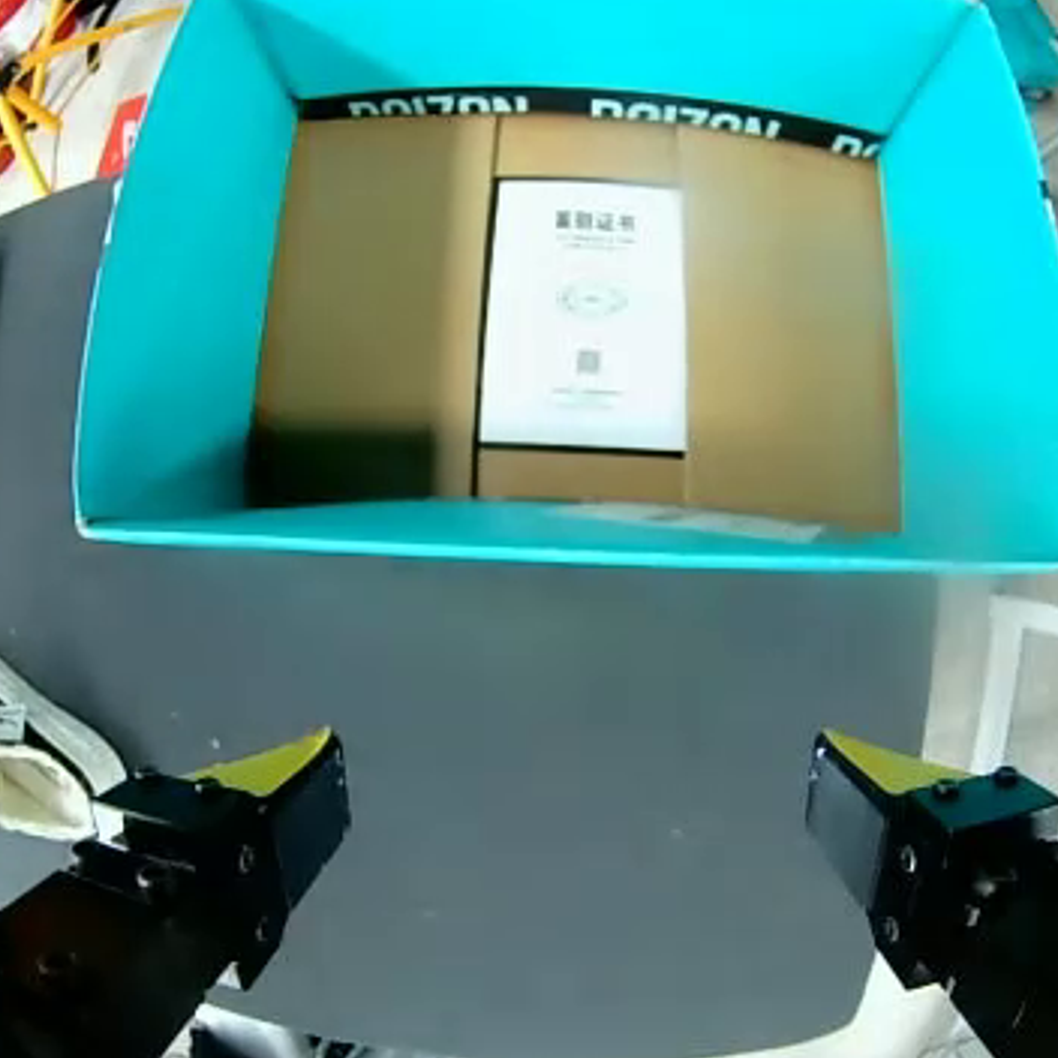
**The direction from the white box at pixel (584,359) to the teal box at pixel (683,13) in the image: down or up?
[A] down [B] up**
B

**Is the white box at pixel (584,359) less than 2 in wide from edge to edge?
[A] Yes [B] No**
B

